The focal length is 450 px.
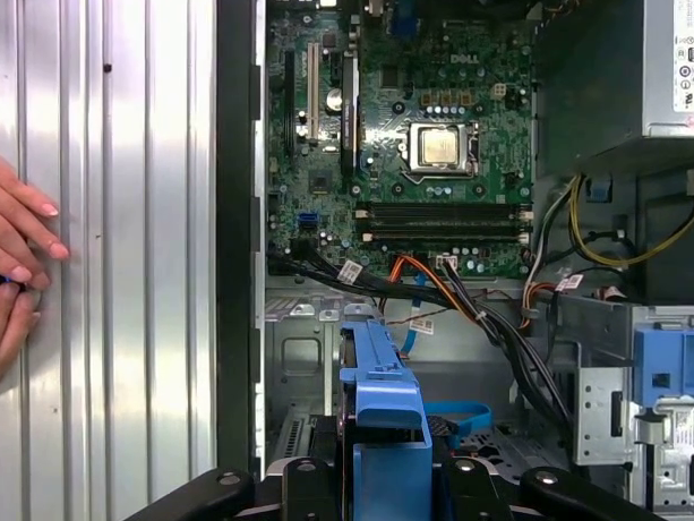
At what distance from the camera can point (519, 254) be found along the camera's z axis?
0.422 m

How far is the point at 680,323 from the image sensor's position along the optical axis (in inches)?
10.74

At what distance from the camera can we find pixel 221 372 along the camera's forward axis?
0.256 m

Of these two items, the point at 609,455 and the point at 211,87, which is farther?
the point at 211,87

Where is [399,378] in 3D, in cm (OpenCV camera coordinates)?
(1.5, 3.5, 13.2)

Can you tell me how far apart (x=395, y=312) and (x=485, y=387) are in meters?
0.142

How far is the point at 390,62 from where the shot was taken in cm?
41.7

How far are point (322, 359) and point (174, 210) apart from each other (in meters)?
0.202

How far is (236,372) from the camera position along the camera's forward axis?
257 mm

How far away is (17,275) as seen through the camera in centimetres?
38.7

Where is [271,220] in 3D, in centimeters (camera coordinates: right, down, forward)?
(-6.9, -3.7, 41.1)

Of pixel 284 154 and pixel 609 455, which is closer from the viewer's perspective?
pixel 609 455

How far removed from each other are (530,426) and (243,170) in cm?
35.8

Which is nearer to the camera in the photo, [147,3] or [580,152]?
[580,152]

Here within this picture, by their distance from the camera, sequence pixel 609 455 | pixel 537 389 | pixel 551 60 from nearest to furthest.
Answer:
pixel 609 455 → pixel 537 389 → pixel 551 60

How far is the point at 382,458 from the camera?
11.5 centimetres

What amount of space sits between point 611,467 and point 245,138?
1.030 feet

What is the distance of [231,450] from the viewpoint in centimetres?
25.7

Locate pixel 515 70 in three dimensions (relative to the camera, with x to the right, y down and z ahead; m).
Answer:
(0.159, -0.178, 0.420)

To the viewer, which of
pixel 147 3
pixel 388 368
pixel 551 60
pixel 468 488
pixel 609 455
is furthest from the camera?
pixel 147 3

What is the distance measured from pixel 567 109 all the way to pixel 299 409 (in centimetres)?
36.0

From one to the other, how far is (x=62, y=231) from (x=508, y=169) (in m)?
0.430

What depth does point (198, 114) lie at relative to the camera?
1.423 ft
